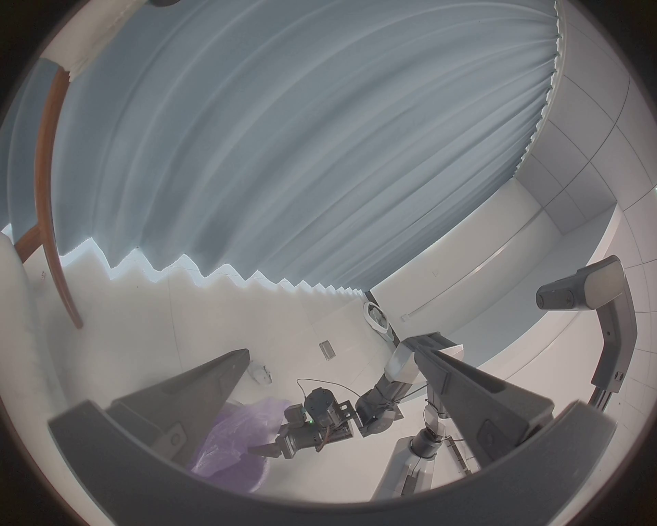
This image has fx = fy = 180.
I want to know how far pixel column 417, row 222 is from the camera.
about 1.25 m
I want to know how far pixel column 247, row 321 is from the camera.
about 0.76 m
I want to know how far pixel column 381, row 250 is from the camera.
about 1.41 m
